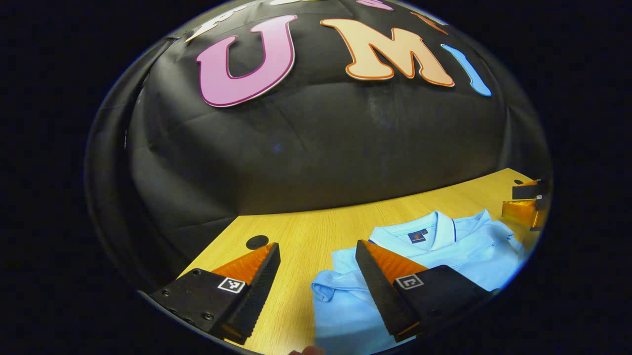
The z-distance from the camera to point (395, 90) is 9.8 in.
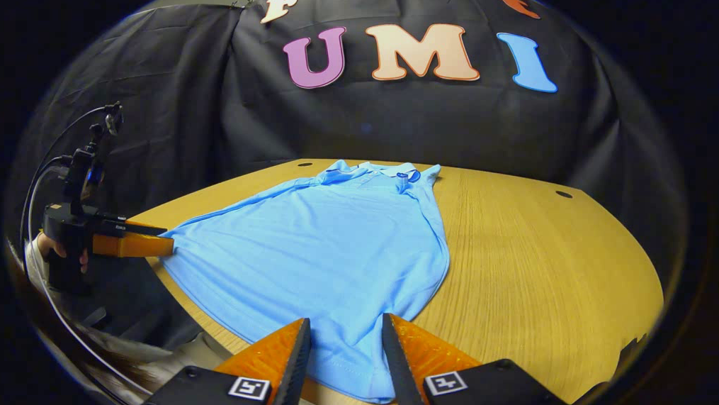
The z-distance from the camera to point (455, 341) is 4.8 in.
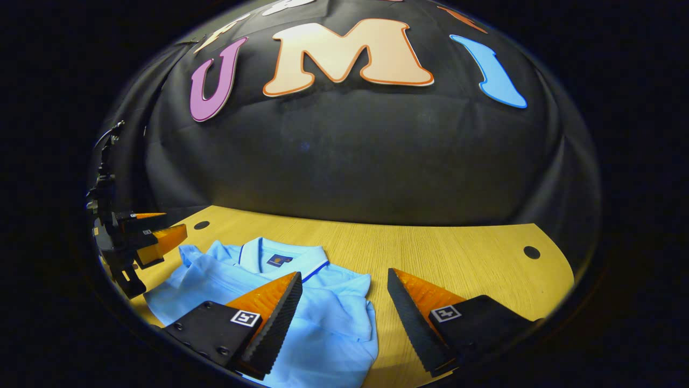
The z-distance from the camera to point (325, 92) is 11.2 in.
